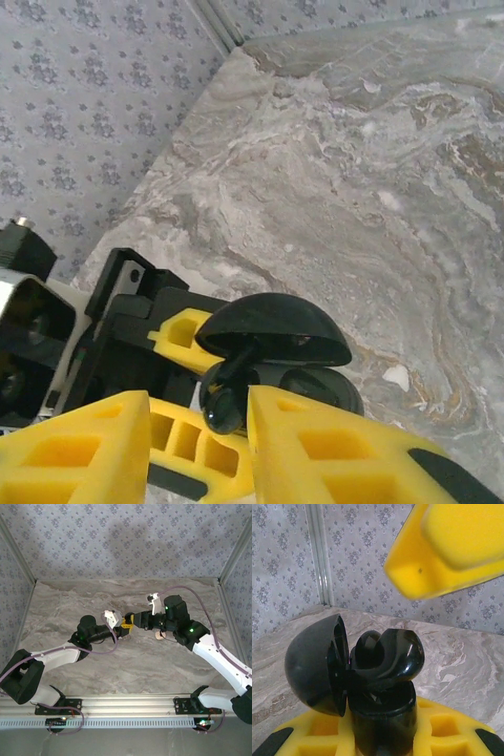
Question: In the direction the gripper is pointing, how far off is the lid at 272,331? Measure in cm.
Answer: approximately 2.4 cm

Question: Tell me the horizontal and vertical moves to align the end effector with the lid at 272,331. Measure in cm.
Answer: 2.1 cm right, 0.3 cm up

